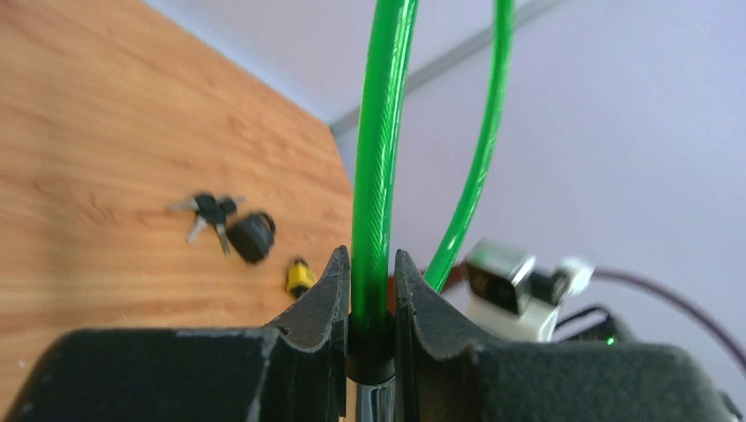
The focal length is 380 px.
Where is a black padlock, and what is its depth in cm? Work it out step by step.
Position in the image: (250, 233)
Edge pixels: (244, 218), (266, 255)
Size in the image = √((266 - 244)² + (255 - 218)²) = 43 px
Real size ≈ 5.3 cm
Depth = focal length × real size / size in the image = 380 × 5.3 / 43 = 46.8 cm
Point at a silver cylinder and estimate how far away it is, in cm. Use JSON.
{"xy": [376, 396], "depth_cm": 11.7}
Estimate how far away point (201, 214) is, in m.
0.431
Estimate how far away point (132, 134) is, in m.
0.404
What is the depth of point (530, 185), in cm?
80.9
